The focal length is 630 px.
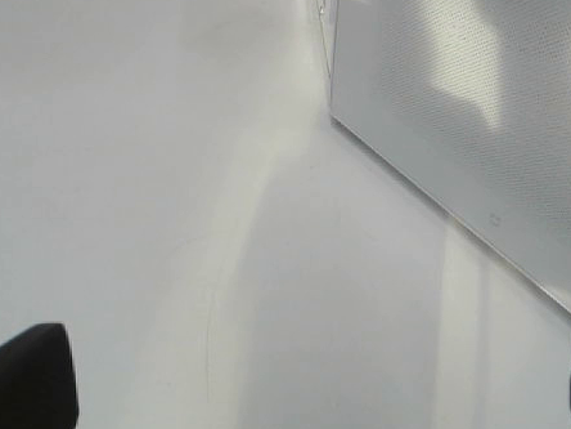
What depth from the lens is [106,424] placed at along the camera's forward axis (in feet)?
1.230

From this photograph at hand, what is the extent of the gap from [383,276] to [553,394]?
128mm

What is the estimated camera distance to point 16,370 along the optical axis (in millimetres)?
102

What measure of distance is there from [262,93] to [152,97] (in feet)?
0.319

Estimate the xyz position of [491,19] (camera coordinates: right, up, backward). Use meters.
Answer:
(0.116, 0.109, -0.349)

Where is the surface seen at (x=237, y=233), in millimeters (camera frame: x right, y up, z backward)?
(-35, -14, -464)

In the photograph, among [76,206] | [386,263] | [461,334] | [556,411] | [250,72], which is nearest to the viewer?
[556,411]

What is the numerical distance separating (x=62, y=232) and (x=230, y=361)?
162mm

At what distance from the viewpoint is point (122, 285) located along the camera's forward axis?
0.436 metres

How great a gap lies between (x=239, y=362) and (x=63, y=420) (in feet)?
0.936

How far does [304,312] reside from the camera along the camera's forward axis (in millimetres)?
422

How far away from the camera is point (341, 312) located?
422 mm

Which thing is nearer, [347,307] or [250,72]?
[347,307]

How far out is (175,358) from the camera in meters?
0.401

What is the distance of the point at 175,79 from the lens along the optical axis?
581 mm

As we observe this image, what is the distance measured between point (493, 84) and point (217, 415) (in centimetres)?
25.3

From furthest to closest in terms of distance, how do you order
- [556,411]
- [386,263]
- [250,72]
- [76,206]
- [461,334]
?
[250,72]
[76,206]
[386,263]
[461,334]
[556,411]

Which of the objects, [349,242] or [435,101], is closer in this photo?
[435,101]

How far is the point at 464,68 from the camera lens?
1.258 feet

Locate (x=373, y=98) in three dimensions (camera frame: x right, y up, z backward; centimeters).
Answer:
(6.7, 8.8, -47.7)

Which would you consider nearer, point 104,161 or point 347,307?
point 347,307

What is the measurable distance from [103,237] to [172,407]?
142 mm

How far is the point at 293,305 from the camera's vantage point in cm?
42.5
